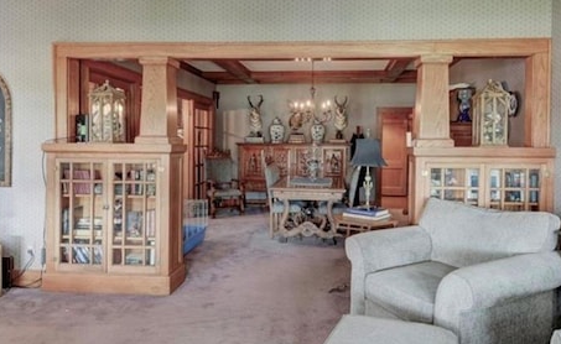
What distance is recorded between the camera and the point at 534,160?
3.14 meters

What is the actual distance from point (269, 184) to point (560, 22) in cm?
363

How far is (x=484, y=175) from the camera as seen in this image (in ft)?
10.5

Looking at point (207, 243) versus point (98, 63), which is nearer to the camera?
point (98, 63)

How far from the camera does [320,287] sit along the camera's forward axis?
140 inches

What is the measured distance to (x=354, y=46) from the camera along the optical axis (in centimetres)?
327

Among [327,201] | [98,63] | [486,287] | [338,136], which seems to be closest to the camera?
[486,287]

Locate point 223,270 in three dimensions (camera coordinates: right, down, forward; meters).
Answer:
(-0.57, 0.98, 4.03)

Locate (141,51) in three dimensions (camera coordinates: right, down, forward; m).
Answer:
(-1.17, -1.02, 3.37)

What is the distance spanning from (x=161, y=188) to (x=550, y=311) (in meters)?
2.78

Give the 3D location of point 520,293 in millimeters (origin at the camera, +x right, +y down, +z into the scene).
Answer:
(1209, 613, 2071)

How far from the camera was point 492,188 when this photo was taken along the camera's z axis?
3.20 meters

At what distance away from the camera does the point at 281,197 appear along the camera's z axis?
5055mm

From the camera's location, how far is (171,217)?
3448 millimetres

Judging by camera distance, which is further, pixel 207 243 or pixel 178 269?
pixel 207 243

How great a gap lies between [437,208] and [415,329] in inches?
49.1

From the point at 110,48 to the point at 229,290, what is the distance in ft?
7.52

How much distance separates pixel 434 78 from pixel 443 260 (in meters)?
1.46

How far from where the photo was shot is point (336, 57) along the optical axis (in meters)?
3.35

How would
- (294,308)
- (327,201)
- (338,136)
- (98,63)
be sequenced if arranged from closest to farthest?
1. (294,308)
2. (98,63)
3. (327,201)
4. (338,136)

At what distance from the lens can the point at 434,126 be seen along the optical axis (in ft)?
10.6

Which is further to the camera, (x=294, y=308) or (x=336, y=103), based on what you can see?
(x=336, y=103)

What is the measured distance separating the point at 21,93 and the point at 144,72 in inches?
43.8
